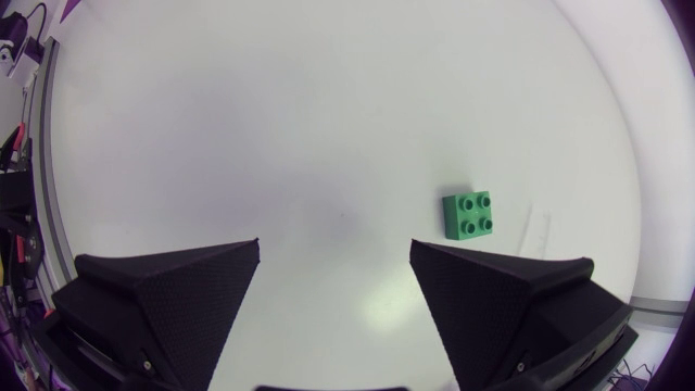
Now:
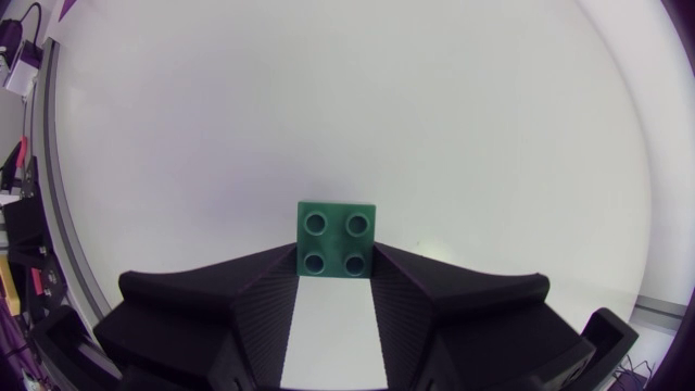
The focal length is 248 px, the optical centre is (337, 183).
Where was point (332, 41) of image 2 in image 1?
[275, 38]
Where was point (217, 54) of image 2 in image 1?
[183, 53]
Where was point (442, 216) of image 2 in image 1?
[368, 189]
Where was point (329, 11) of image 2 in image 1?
[277, 13]
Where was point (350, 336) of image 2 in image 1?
[276, 308]
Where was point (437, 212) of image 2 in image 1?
[362, 185]
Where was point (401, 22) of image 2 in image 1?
[340, 17]
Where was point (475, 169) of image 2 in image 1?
[406, 145]
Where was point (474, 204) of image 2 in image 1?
[405, 179]
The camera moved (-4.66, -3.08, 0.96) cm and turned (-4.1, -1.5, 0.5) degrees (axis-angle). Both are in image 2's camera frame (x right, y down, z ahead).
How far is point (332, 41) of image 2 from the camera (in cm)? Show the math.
Match in image 1: (275, 38)
Lens distortion: too large to triangulate
Estimated depth ≈ 16.5 cm
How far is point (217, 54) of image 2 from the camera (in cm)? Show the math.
Match in image 1: (183, 53)
Lens distortion: too large to triangulate
Estimated depth ≈ 16.0 cm
